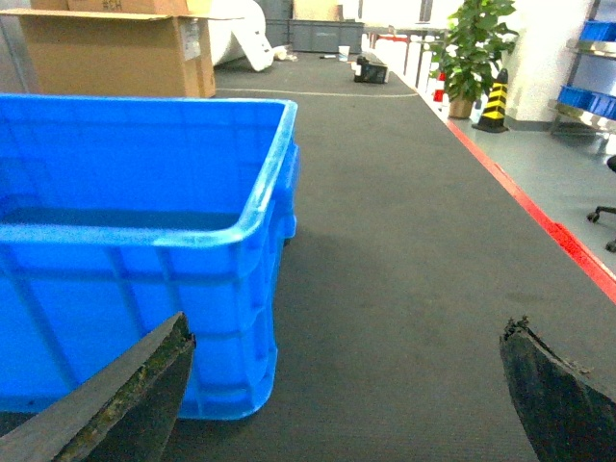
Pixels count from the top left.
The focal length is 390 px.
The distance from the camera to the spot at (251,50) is 179.7 centimeters.
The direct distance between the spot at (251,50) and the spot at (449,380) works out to 182.6 centimeters.
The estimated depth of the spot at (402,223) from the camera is 57.6 centimeters.
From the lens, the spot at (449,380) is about 33.0 centimeters away.
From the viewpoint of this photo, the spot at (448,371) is 33.9 centimeters away.
